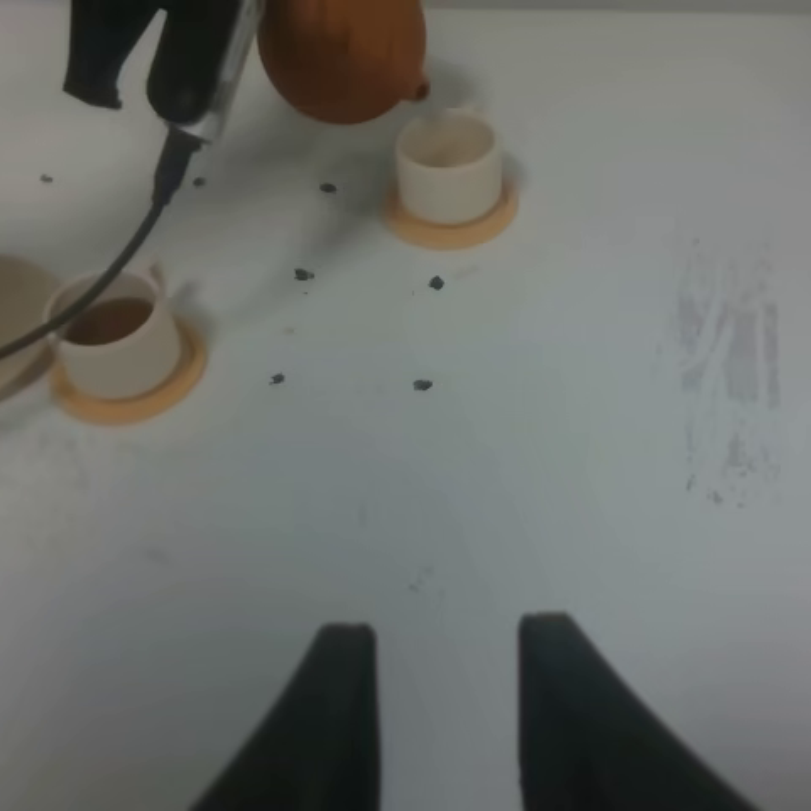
In this picture, the orange coaster near (103,413) is left of the gripper or right?
Answer:
Left.
Given the gripper's current pointing direction, how far ahead of the fingertips is the orange coaster near (103,413)?
Answer:
~28.4cm.
